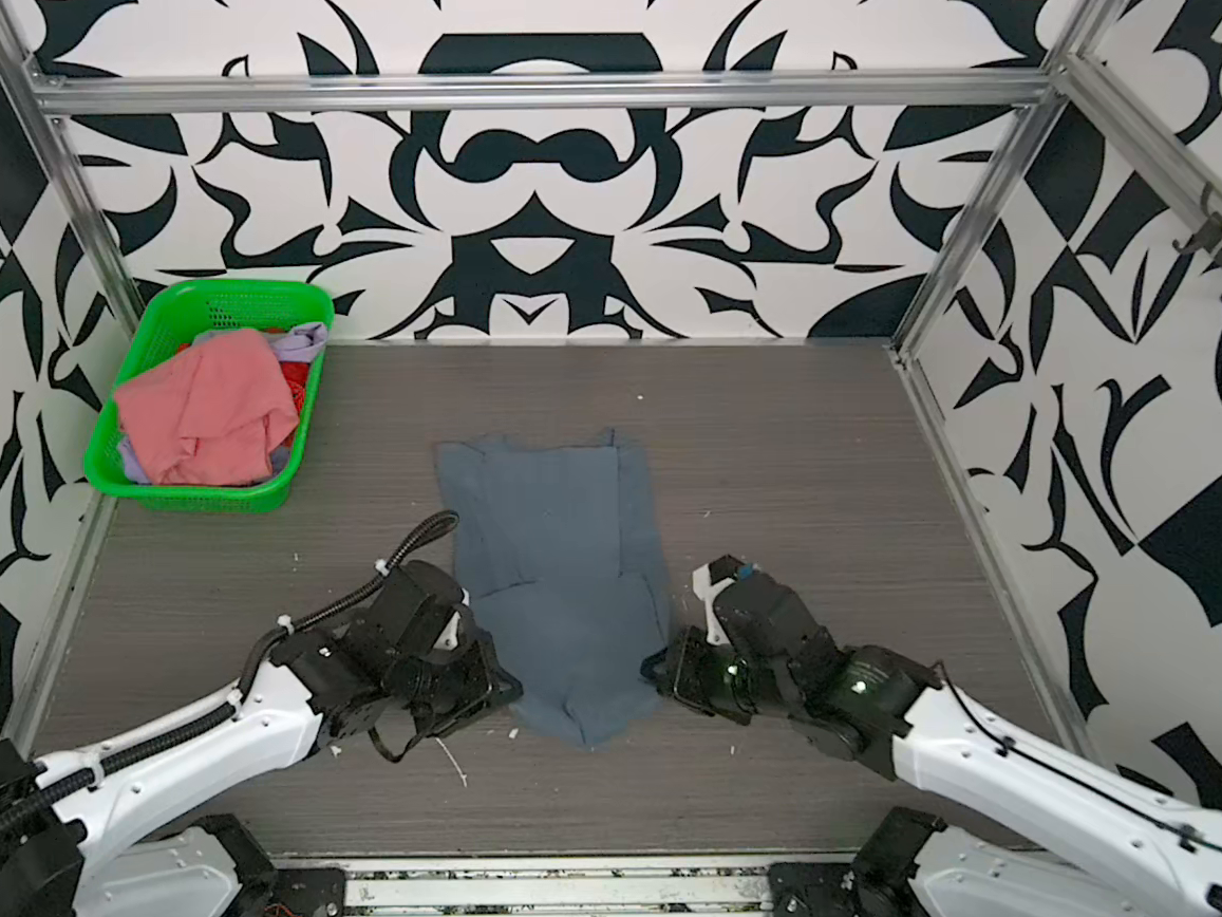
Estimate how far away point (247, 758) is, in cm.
53.9
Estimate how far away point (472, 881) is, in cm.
78.4
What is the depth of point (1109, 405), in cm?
87.1
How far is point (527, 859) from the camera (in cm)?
78.7
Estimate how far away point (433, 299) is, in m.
1.223
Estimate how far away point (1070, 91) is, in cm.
89.8
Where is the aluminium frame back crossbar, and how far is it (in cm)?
(816, 80), 97.9 cm
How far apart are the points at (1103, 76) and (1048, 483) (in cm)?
46.2
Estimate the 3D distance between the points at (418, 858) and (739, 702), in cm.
34.8
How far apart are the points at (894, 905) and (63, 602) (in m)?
0.962
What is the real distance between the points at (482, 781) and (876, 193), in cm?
89.6
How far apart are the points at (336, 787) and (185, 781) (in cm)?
38.5
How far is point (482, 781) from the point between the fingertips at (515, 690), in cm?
11.4
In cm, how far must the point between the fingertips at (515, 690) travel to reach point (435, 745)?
12.3
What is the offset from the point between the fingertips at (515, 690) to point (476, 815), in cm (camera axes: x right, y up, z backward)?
-3.9, -12.8, -0.4
